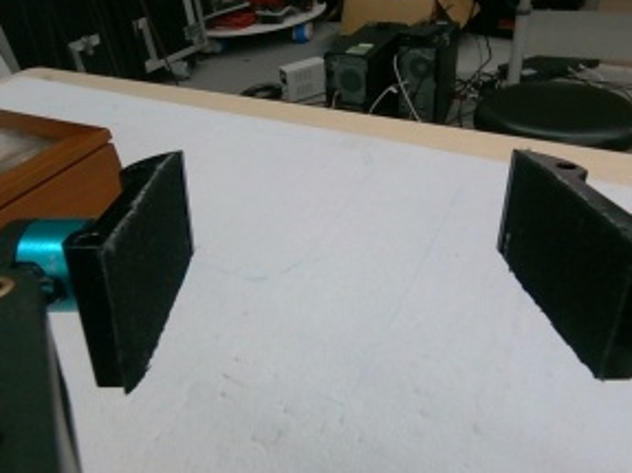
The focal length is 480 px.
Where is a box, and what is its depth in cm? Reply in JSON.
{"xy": [397, 3], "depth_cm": 260.8}
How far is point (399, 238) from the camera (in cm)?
32.3
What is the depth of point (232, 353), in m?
0.26
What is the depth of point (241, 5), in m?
3.06
